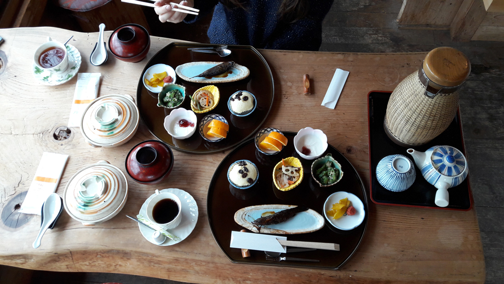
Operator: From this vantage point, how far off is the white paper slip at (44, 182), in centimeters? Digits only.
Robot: 87.2
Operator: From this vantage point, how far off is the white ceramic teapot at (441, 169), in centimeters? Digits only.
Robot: 76.1
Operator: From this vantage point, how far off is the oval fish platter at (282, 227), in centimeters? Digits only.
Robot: 79.8
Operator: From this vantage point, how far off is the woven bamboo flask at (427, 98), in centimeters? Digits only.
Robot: 69.4
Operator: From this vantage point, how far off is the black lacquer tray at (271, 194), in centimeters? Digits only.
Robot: 83.7
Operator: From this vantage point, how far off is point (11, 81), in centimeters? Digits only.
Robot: 99.3
